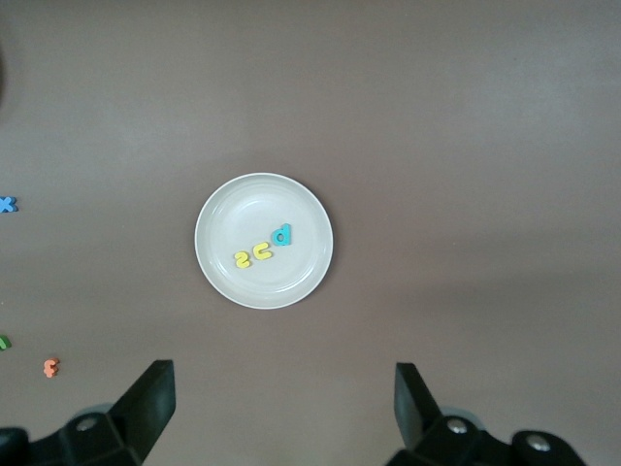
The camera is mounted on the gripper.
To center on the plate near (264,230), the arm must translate left.
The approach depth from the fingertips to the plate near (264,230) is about 396 mm.
